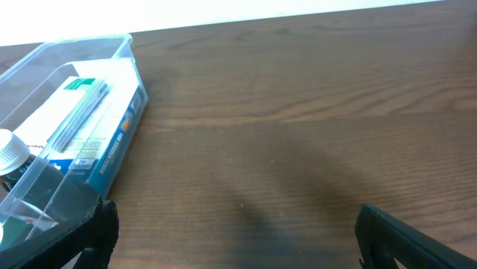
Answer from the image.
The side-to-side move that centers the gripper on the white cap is 16 cm left.
